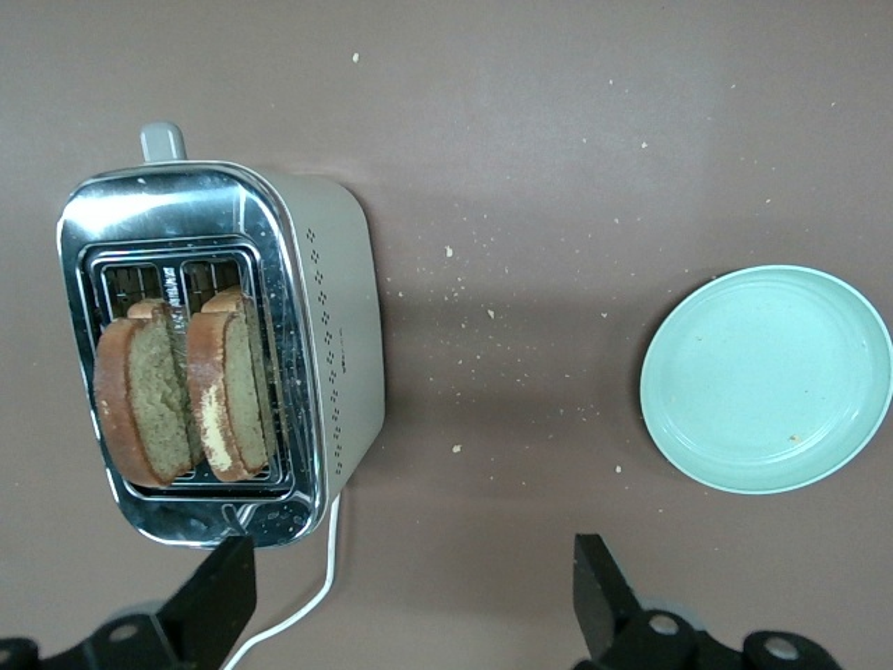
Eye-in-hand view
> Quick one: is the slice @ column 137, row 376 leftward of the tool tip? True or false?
True
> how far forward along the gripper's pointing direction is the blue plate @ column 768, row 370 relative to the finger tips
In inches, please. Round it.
Something like 12 in.
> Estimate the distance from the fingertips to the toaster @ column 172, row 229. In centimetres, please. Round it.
The fingertips are 24 cm from the toaster @ column 172, row 229.
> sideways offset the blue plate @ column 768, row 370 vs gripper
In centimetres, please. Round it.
Maybe 28 cm to the right.
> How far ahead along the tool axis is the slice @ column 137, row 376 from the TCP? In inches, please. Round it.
That'd be 5 in.
